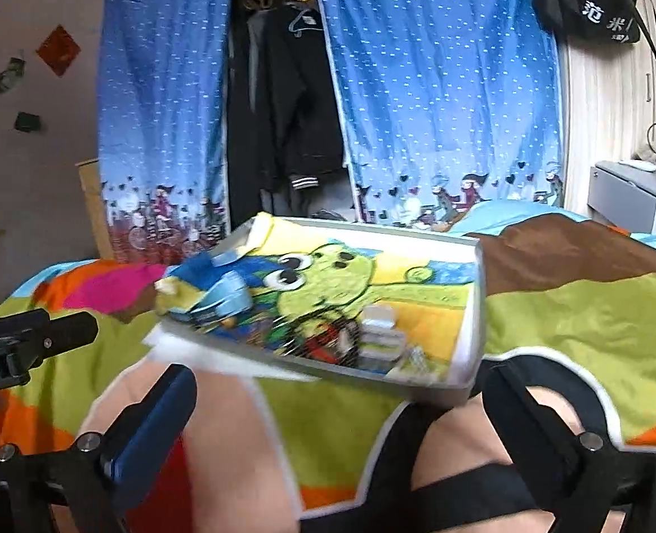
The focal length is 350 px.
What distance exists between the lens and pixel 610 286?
33.5 centimetres

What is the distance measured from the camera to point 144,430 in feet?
0.229

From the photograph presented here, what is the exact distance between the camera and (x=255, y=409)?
298mm

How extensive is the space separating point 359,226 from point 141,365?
13.47 inches

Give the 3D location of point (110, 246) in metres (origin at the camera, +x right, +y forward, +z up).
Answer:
(-0.915, 1.245, 0.085)

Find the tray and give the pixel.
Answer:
(475, 305)

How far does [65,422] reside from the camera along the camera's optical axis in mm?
307

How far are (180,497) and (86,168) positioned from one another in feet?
5.538

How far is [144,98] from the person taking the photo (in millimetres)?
1014

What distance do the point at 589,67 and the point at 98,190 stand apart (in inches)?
80.50

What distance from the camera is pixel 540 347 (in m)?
0.300

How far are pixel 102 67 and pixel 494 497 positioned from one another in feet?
5.224

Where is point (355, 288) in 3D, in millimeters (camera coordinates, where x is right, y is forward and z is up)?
(33, 419, -26)

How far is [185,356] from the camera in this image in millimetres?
346

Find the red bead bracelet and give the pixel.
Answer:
(320, 345)

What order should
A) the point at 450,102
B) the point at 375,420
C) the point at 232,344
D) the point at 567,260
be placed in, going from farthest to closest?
1. the point at 450,102
2. the point at 567,260
3. the point at 232,344
4. the point at 375,420

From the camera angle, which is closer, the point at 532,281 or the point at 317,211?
the point at 532,281

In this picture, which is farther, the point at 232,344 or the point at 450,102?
the point at 450,102

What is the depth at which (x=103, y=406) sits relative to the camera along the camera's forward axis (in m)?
0.307

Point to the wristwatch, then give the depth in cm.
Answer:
(227,300), 36.1 cm
